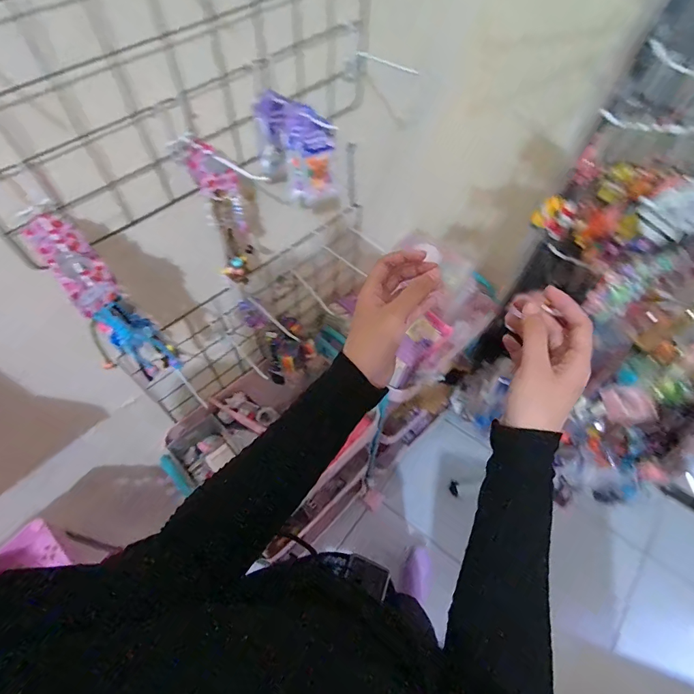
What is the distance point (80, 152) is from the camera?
1.402ft

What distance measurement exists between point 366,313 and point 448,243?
0.792 meters

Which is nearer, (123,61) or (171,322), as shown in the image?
(123,61)

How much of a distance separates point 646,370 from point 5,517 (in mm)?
931

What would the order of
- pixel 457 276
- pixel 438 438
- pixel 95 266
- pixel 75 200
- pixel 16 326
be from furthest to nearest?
pixel 438 438
pixel 457 276
pixel 16 326
pixel 75 200
pixel 95 266

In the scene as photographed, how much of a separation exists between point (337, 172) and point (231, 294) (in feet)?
0.955

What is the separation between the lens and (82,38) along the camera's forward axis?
36.3 centimetres

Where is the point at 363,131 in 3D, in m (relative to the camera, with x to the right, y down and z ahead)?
(0.029, -0.394, 0.753)

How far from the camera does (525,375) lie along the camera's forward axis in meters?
0.335

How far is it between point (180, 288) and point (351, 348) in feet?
1.237

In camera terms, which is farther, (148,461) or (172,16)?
(148,461)

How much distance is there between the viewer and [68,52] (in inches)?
14.26

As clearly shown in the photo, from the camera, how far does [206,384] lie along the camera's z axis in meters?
0.840

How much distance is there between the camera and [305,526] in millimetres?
1004

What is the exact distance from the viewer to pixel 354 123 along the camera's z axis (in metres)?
0.728

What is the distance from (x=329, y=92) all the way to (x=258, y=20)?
0.157m

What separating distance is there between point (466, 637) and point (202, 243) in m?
0.569

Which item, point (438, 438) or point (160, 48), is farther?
point (438, 438)

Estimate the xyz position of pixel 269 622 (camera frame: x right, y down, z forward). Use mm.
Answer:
(-70, 248, 371)

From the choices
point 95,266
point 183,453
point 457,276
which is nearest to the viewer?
point 95,266

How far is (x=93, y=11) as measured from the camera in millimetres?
361

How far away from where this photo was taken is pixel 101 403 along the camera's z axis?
66.4cm

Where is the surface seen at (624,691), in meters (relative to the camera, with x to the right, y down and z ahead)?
(0.414, 0.514, 0.615)
